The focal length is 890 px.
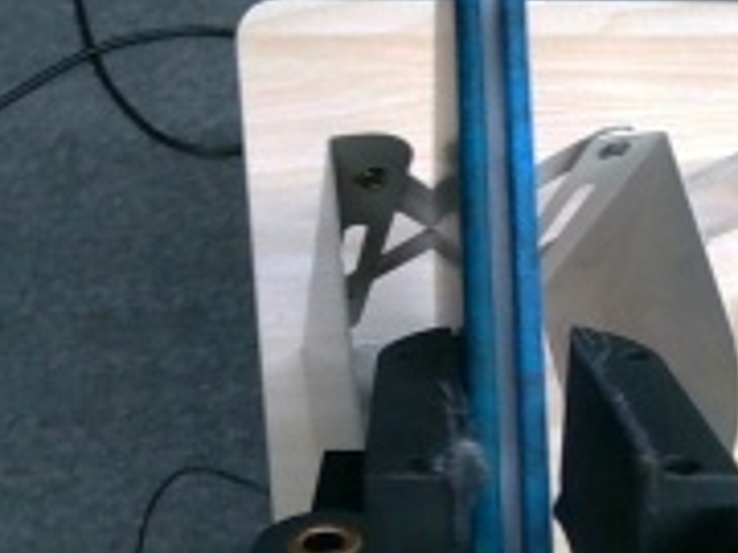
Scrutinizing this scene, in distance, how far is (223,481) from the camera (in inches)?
39.24

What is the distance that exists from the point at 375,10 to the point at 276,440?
222mm

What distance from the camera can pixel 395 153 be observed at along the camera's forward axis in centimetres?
24.0

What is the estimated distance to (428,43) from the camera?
0.45m

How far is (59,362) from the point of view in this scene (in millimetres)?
1029

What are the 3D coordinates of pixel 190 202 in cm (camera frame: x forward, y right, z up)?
(112.1, -21.6, 8.9)

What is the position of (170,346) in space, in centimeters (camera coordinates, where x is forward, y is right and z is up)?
(104.9, -22.8, -8.2)

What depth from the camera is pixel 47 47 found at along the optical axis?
3.887ft

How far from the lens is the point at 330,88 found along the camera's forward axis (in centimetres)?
43.3

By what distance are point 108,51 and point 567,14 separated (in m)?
0.86

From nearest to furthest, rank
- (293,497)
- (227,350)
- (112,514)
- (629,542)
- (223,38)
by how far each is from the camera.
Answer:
1. (629,542)
2. (293,497)
3. (112,514)
4. (227,350)
5. (223,38)

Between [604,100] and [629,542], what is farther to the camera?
[604,100]

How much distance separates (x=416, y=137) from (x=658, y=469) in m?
0.36

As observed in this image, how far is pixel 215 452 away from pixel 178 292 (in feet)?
0.65

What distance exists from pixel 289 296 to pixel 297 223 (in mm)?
35

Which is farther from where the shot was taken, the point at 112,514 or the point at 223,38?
the point at 223,38

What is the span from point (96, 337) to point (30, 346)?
0.07m

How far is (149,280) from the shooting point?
1077mm

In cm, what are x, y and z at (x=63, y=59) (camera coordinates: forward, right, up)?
(118.0, -38.4, 27.3)

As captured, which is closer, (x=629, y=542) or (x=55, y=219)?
(x=629, y=542)

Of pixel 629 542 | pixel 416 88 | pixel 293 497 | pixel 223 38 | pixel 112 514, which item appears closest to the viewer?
pixel 629 542

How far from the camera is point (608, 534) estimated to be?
0.276ft

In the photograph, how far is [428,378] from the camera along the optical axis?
98mm
